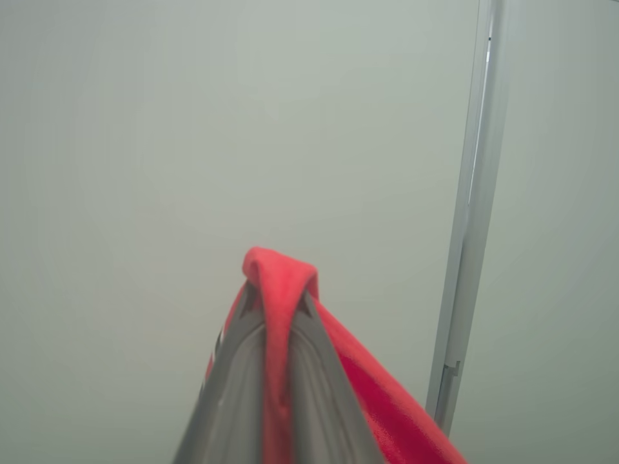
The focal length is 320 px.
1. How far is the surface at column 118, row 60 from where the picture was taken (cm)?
45.8 centimetres
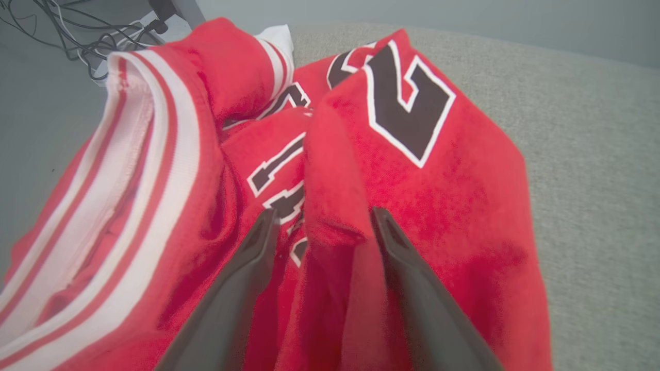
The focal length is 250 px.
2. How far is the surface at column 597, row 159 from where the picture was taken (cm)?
14.2 centimetres
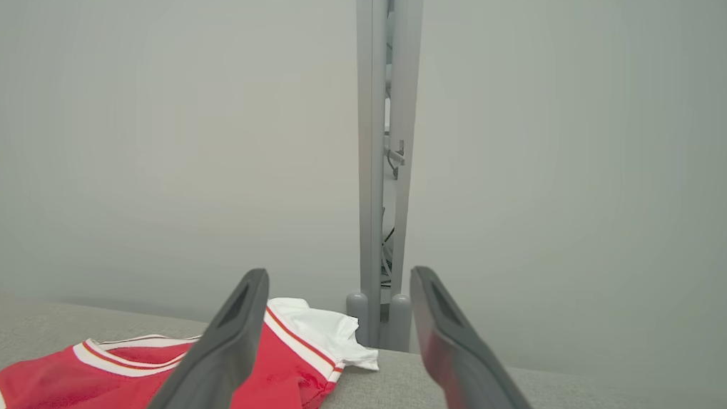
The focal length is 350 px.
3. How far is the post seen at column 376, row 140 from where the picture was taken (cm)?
50.3 centimetres
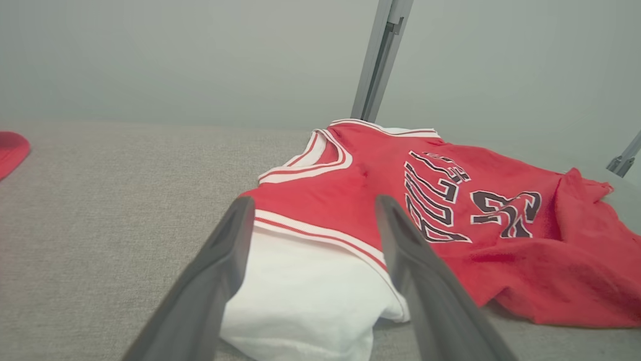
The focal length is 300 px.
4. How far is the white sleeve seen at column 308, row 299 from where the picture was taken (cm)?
16.6 centimetres
